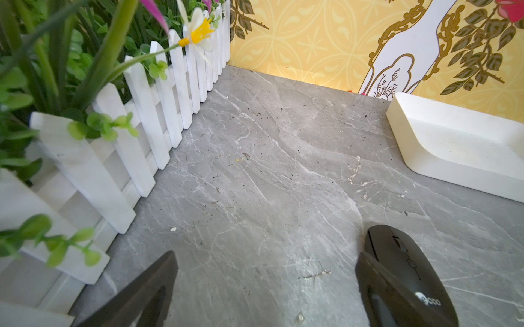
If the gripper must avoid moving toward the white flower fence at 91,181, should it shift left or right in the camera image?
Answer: Right
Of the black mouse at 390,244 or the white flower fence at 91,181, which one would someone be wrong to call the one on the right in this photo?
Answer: The white flower fence
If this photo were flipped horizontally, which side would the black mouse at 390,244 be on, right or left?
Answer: Left
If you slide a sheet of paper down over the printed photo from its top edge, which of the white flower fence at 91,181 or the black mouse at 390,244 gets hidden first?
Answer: The white flower fence
